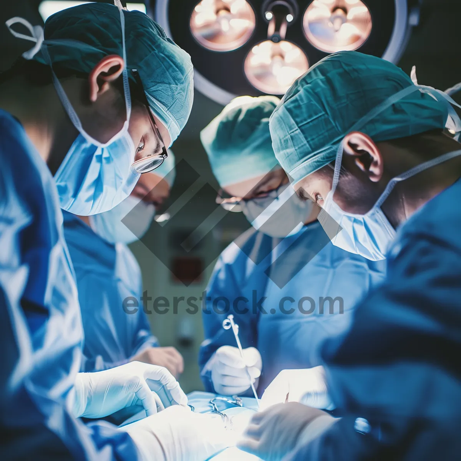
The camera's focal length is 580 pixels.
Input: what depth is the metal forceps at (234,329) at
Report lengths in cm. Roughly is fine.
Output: Roughly 87 cm from the viewpoint.
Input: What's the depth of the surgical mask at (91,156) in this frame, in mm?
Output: 791 mm, roughly.
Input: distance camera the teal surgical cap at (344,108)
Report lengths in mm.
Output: 819 mm.
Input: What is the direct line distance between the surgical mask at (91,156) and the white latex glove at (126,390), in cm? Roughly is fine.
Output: About 34 cm apart.
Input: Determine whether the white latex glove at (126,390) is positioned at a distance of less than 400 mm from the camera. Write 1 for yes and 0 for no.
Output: 0
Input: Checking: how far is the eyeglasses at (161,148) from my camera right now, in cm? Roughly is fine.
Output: It's roughly 84 cm from the lens.
